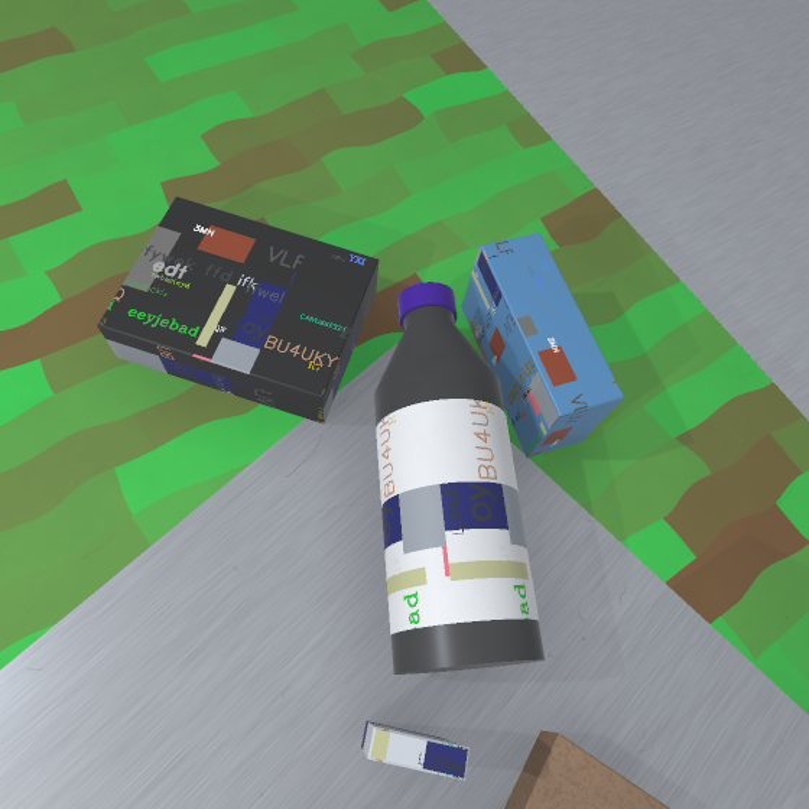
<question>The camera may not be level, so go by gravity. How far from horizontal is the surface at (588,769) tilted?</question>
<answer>Around 0 deg.</answer>
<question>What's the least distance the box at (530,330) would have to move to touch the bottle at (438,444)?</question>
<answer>Around 1.2cm.</answer>
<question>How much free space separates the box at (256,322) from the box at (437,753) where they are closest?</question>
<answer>Around 14.1cm.</answer>
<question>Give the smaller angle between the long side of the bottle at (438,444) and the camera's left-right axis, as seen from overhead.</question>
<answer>Around 85 deg.</answer>
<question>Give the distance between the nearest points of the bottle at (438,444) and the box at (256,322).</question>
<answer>Around 1.7cm.</answer>
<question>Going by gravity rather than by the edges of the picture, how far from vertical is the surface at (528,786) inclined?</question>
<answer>Around 1 deg.</answer>
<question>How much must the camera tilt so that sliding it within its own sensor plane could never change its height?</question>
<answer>Around 25 deg.</answer>
